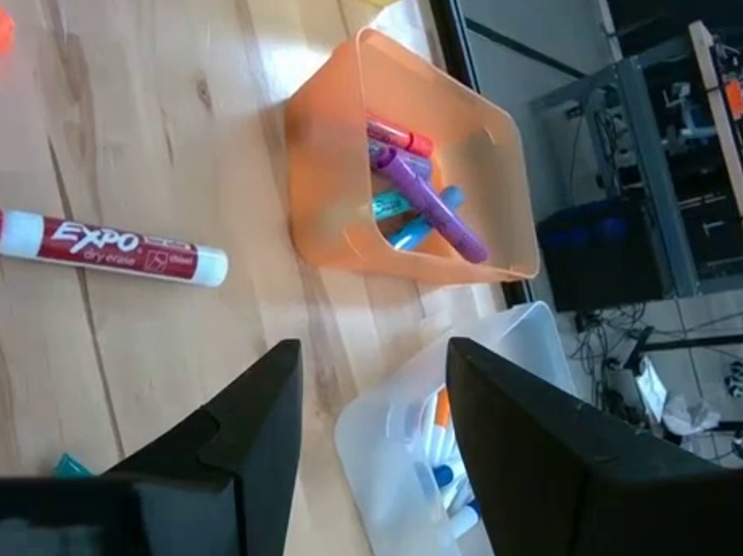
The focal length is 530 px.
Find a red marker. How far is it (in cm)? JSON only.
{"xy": [62, 240], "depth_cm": 19.5}
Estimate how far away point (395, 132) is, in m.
0.367
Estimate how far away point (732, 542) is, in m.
0.042
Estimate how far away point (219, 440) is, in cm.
6.6
